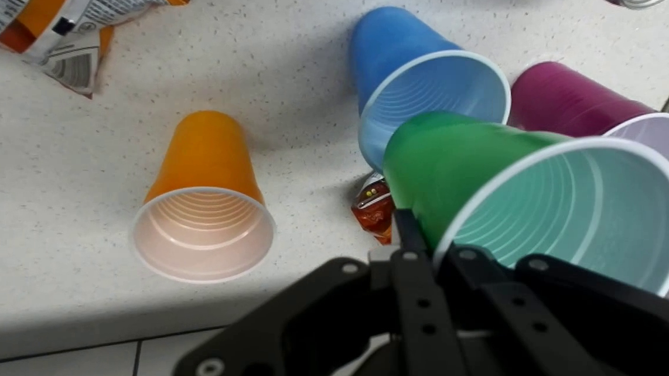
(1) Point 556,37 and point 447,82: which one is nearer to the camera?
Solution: point 447,82
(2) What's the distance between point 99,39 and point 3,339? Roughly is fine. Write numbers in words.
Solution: forty-two centimetres
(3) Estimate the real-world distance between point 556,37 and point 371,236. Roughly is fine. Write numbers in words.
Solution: twenty-six centimetres
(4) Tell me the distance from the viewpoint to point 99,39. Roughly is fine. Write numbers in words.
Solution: twenty-eight centimetres
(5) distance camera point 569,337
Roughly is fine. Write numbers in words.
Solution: eight centimetres
